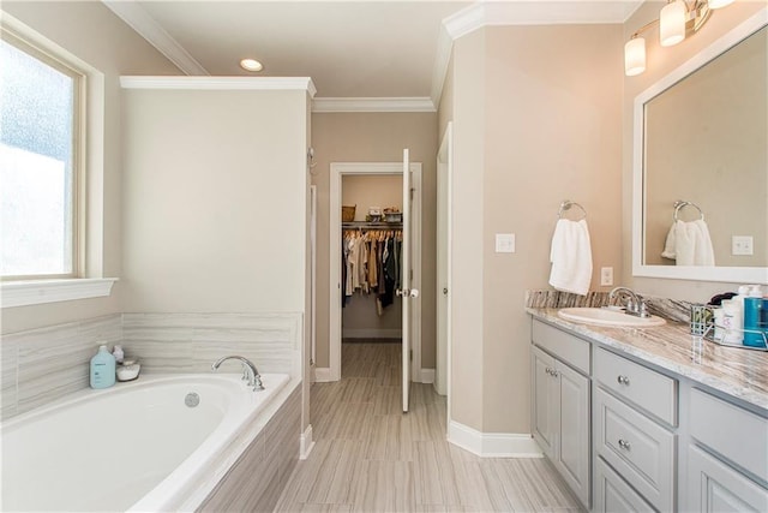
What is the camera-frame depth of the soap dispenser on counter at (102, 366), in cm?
179.3
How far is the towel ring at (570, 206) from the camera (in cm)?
201.4
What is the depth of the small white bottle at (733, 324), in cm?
114.9
